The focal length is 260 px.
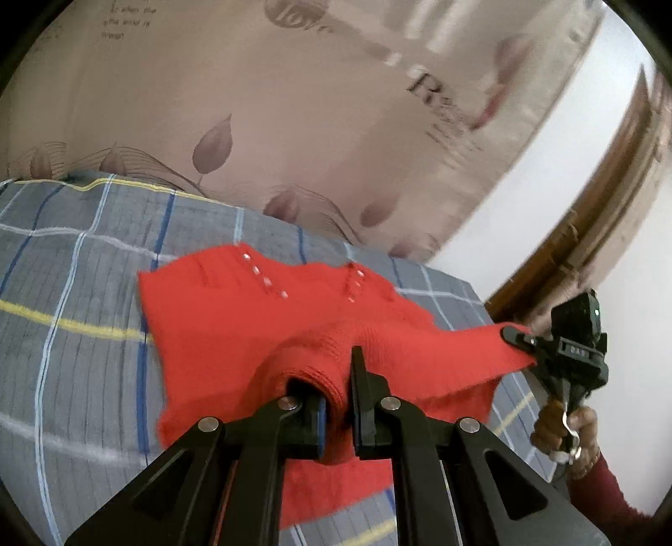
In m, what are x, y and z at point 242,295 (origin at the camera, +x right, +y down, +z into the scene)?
(-0.102, 0.012, 0.268)

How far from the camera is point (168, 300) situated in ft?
0.667

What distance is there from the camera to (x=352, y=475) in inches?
7.41

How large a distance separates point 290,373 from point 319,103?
1.070 feet

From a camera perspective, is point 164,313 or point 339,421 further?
point 164,313

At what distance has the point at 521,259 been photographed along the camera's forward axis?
30.25 inches

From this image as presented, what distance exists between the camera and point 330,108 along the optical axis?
0.285m

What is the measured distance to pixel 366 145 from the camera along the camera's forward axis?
331 millimetres

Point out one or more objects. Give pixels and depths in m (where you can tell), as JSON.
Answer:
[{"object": "long beige curtain", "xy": [252, 105], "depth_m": 0.261}, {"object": "grey checked sheet", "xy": [76, 294]}]

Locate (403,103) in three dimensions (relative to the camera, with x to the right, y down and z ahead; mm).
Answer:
(90, -243, 280)

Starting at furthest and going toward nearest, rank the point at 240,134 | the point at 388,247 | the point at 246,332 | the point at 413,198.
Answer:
1. the point at 388,247
2. the point at 413,198
3. the point at 240,134
4. the point at 246,332

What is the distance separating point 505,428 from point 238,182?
628mm

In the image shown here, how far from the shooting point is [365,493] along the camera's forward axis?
0.592 ft

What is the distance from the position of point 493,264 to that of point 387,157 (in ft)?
1.939

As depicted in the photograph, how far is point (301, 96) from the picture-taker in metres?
0.266

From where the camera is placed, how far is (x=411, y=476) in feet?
0.159

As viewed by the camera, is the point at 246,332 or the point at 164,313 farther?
the point at 246,332

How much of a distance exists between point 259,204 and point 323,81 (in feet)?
0.696
